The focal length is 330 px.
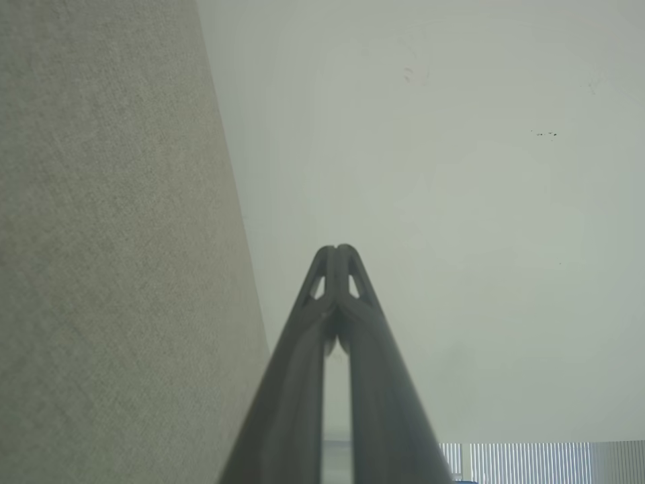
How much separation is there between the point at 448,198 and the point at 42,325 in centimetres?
62.1

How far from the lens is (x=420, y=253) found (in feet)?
2.351

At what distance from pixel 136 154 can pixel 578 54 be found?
624 millimetres

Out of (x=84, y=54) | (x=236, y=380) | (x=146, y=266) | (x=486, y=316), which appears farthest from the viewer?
(x=486, y=316)

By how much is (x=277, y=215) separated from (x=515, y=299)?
0.611 m

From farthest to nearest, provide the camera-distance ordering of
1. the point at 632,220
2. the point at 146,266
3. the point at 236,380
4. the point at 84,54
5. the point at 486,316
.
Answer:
the point at 486,316 > the point at 632,220 > the point at 236,380 > the point at 146,266 > the point at 84,54

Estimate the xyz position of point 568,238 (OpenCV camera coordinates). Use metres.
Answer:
(0.532, -0.006, 0.666)

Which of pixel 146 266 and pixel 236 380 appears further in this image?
pixel 236 380

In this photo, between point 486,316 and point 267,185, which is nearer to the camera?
point 267,185

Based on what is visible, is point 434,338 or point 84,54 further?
point 434,338

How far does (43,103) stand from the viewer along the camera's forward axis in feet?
0.501

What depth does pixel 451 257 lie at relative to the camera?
2.355 ft

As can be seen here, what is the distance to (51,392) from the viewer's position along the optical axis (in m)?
0.163

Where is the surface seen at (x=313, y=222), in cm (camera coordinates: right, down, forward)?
(-1.9, -4.0, 68.6)

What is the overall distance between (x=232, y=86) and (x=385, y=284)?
20.45 inches

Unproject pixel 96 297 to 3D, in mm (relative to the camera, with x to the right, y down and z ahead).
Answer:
(-124, 30, 188)

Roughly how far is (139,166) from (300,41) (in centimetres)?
38.4

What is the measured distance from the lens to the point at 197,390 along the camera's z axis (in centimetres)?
30.5

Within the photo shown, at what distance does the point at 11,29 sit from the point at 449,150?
22.62 inches

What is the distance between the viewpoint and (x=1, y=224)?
5.40 inches

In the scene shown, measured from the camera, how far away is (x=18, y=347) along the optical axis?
147mm

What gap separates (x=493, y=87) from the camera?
50.8cm

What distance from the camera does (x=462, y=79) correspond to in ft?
1.662
